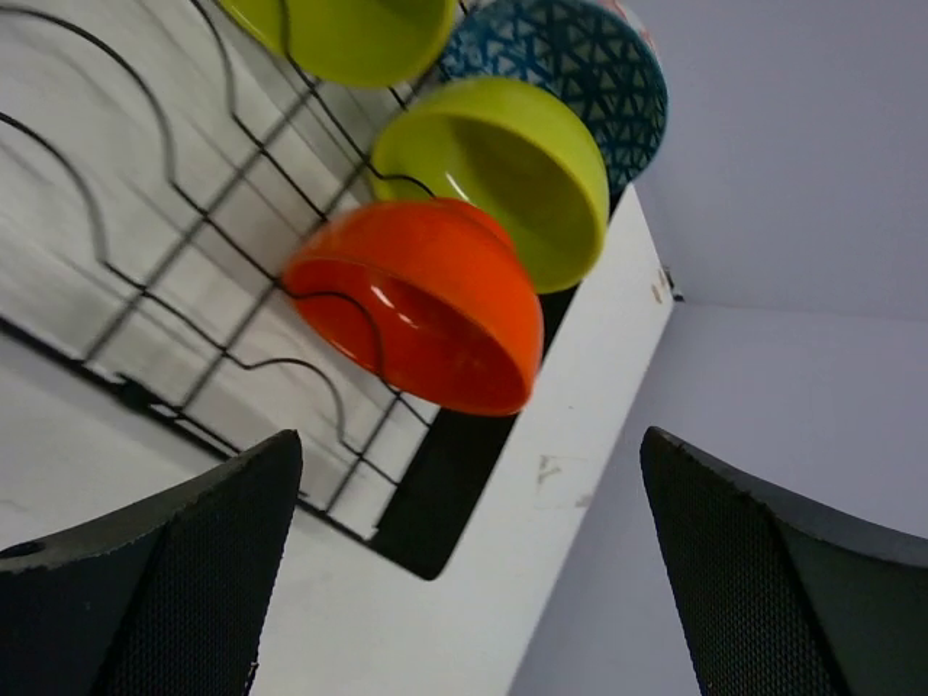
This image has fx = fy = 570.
(1) What's the approach distance from the fingertips to the lime bowl at 502,166?
Solution: 16.5 cm.
(2) how far ahead of the gripper tips is the blue patterned bowl at 582,65 along its axis
Solution: 23.1 cm.
(3) Is the gripper's aim off the lime bowl at 502,166 by no more than 1 cm? Write 1 for yes and 0 for no.
Solution: 0
(4) lateral delta fingertips to the blue patterned bowl at 582,65
Solution: Right by 5.8 cm.
